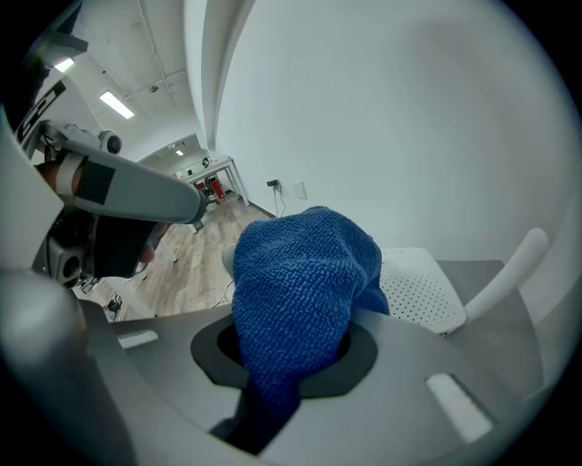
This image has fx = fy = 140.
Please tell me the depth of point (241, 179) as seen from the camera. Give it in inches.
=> The camera is 67.8 inches from point (241, 179).
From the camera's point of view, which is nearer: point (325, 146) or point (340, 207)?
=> Looks like point (325, 146).
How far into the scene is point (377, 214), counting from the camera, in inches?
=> Point (377, 214) sits about 14.3 inches away.
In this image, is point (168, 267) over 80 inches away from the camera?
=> No.
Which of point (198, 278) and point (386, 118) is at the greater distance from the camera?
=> The more distant is point (198, 278).
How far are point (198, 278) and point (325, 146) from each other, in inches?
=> ~43.2 inches
